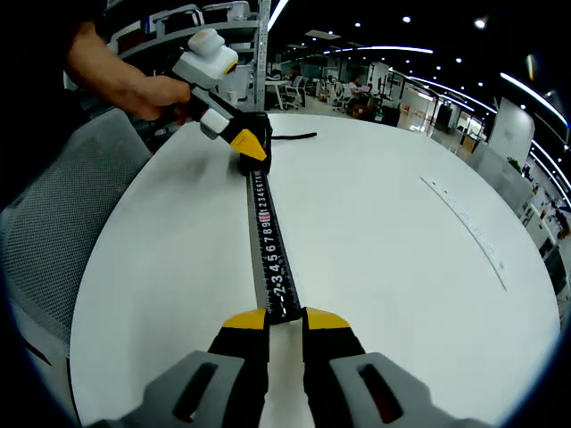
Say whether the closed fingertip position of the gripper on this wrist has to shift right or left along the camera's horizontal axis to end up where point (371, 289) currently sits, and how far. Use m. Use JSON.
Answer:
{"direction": "right", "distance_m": 0.070}

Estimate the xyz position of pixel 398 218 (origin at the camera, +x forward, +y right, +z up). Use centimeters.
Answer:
(22.3, 14.6, 0.3)

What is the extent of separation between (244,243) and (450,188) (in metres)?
0.454

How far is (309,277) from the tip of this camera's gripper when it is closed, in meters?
0.036

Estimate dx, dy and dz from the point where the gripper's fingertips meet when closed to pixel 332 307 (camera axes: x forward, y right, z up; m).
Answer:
(0.012, 0.031, -0.008)

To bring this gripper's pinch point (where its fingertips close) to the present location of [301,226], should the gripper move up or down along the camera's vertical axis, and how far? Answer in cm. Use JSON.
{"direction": "up", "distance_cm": 5.5}

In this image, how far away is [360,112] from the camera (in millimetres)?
3819

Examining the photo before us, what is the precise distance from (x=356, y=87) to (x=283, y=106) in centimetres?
204.7

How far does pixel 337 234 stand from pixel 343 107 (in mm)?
5184

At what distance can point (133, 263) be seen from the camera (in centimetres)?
14.3

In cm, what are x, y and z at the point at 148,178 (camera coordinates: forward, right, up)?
(25.8, -24.7, 7.2)

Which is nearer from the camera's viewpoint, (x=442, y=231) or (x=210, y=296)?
(x=210, y=296)

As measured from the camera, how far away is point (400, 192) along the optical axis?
271mm

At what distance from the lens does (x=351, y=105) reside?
13.296 feet

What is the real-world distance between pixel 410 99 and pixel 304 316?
6365mm

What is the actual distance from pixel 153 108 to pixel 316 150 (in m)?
0.298

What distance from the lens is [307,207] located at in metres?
0.224

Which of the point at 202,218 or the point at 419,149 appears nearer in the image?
the point at 202,218

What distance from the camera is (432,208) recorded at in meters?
0.250

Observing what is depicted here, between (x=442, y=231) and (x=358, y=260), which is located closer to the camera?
(x=358, y=260)

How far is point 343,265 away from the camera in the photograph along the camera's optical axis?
168 millimetres

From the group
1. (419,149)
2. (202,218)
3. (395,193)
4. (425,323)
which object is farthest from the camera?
(419,149)

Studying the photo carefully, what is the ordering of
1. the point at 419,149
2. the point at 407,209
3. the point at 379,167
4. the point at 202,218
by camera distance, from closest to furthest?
the point at 202,218
the point at 407,209
the point at 379,167
the point at 419,149

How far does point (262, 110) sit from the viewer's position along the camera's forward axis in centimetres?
96.8

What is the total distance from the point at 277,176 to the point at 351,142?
26.0 cm

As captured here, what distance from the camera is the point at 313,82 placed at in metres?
4.621

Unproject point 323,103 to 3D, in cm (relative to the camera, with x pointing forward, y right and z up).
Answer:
(448.2, 94.8, 323.5)
